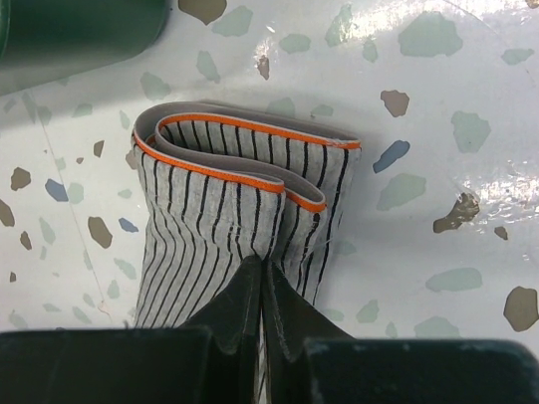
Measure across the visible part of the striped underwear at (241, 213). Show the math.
True span ≈ 7.9 cm
Edges: (151, 215), (342, 211)
Span in pixels = √((342 - 151)² + (215 - 211)²) = 191 px
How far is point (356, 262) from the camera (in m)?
0.170
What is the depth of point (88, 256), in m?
0.223
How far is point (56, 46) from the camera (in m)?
0.107
